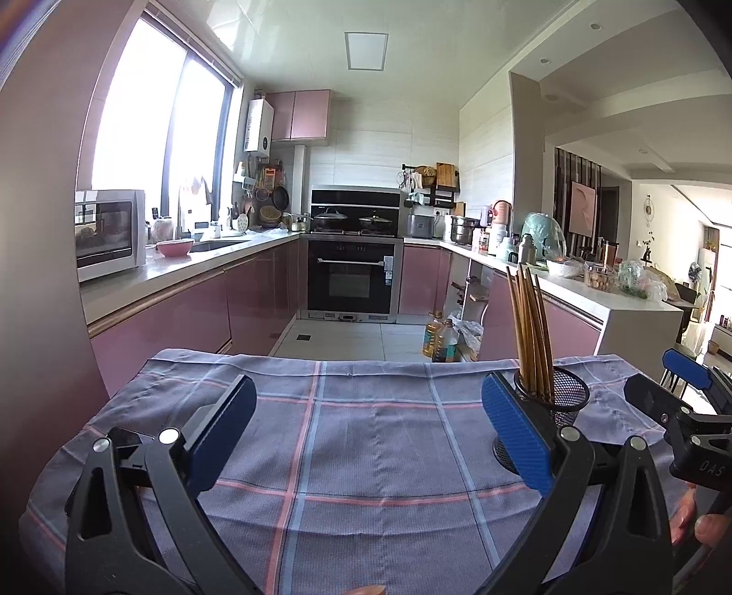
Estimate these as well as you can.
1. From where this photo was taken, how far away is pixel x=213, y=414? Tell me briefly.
Roughly 7.9 centimeters.
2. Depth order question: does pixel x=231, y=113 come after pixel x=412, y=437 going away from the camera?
yes
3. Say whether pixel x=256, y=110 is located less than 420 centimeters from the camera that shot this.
yes
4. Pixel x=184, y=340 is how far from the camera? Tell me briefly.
It's roughly 75.6 centimeters from the lens.
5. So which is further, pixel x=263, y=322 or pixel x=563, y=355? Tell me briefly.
Pixel x=263, y=322 is more distant.
